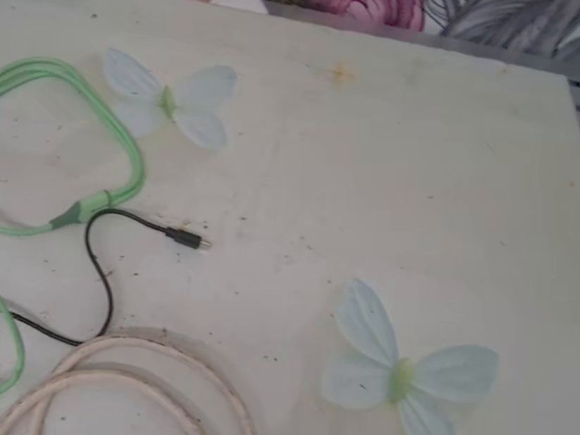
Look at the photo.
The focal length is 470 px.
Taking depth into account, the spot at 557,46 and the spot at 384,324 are 36 cm apart.
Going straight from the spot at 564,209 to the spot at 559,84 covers 13 cm.
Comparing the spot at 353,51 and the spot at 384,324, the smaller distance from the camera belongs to the spot at 384,324.
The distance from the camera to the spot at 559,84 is 51 cm.
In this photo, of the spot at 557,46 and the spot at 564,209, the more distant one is the spot at 557,46.
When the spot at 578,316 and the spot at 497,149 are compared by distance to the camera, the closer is the spot at 578,316.
